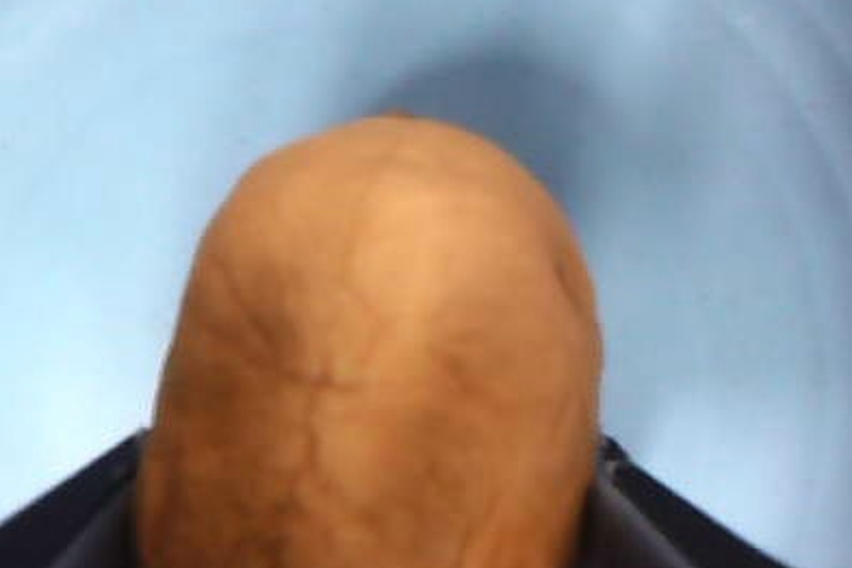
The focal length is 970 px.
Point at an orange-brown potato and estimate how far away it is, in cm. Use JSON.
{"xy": [371, 460], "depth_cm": 9.2}
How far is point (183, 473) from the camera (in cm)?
9.9
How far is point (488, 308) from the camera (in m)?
0.10
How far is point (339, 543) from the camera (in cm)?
9.1
